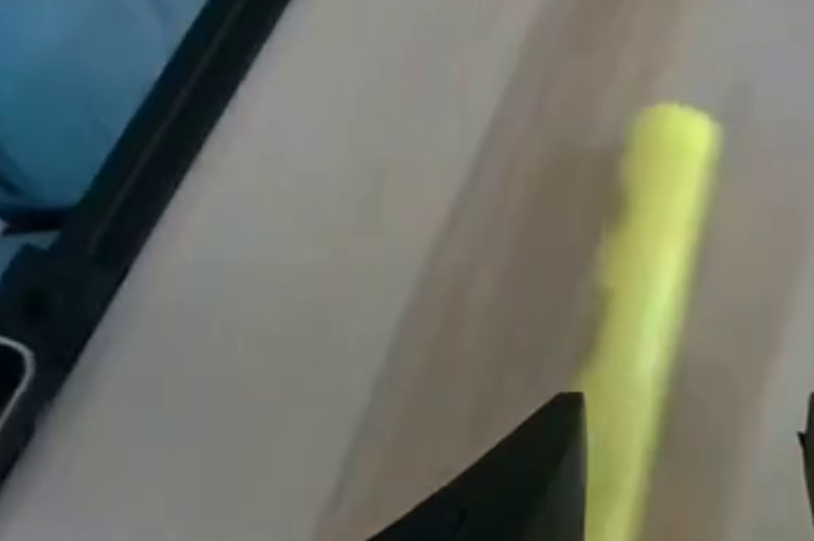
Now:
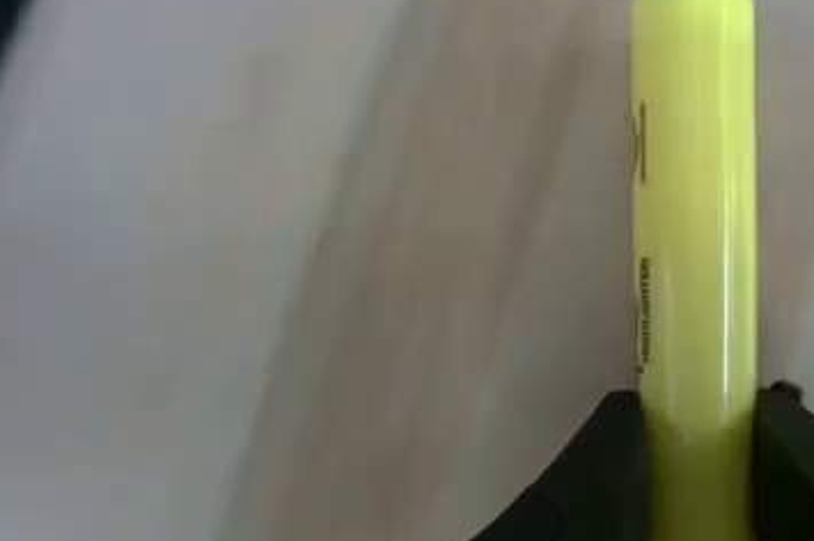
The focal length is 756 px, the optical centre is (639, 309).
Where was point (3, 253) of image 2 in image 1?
[198, 319]
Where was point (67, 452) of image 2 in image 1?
[230, 467]
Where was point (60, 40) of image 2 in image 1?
[256, 172]
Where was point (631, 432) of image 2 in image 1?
on the gripper
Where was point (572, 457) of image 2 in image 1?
on the gripper
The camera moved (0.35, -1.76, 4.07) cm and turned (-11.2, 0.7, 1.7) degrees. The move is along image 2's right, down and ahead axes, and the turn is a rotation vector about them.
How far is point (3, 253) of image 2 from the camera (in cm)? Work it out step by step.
Match in image 1: (198, 319)
Lens distortion: too large to triangulate
Depth ≈ 12.1 cm
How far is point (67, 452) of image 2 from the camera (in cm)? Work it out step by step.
Match in image 1: (230, 467)
Lens distortion: too large to triangulate
Depth ≈ 11.7 cm
